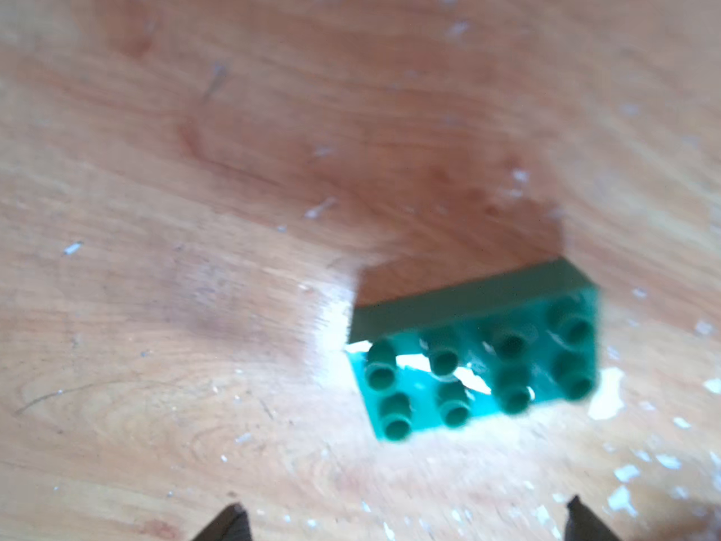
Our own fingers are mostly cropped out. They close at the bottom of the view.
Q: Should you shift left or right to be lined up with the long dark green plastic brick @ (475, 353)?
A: Right.
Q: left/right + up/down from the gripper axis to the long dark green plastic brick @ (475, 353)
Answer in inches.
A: 0.7in to the right / 1.4in up.
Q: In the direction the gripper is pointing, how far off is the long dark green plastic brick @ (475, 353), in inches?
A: 0.7in.
